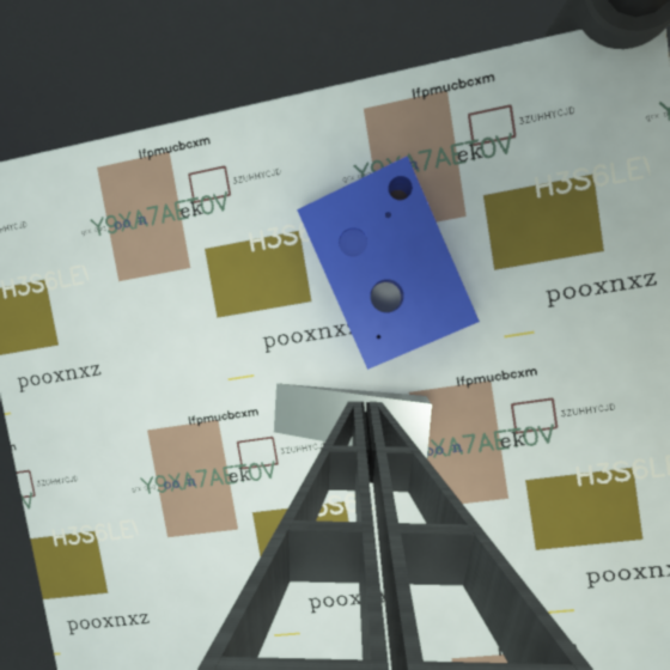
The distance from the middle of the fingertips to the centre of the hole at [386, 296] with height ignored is 5 cm.
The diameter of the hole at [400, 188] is 2 cm.
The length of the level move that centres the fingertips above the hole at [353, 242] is 9 cm.
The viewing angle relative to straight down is 7°.
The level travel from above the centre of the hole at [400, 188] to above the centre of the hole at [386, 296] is 9 cm.
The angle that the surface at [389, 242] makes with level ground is 0°.
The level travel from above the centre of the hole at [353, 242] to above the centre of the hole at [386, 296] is 6 cm.
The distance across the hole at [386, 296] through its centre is 3 cm.
